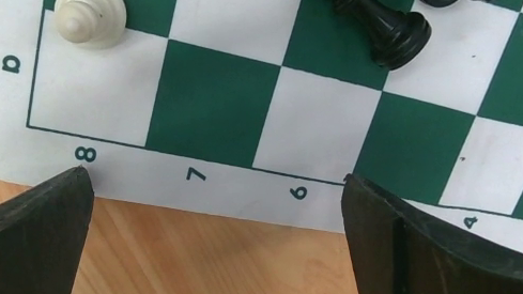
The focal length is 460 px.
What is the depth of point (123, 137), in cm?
14.8
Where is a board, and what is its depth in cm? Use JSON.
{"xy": [219, 118], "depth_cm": 15.1}
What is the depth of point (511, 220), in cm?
18.5
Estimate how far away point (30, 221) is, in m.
0.11
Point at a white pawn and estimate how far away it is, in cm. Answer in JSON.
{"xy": [91, 11], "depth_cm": 13.0}
